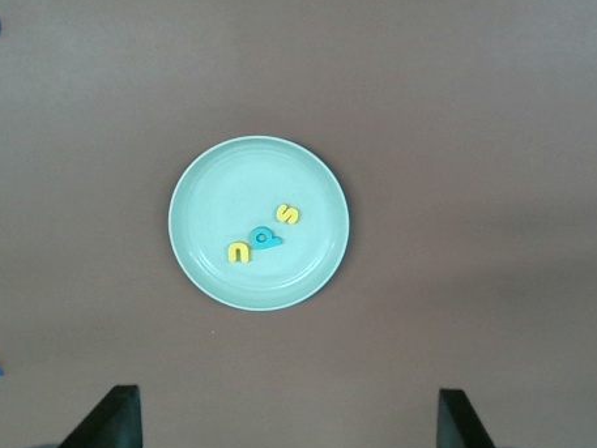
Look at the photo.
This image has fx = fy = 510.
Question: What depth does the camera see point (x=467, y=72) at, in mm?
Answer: About 543 millimetres from the camera.

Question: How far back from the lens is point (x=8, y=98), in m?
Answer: The camera is 0.567 metres from point (x=8, y=98).

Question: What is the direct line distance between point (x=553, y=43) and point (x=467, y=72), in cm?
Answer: It's about 9.9 centimetres.

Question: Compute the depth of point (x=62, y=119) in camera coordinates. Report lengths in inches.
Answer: Estimated at 22.5 inches.

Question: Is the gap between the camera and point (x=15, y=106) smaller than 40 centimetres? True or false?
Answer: False.

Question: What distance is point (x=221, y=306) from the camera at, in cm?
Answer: 61.4 centimetres, roughly.

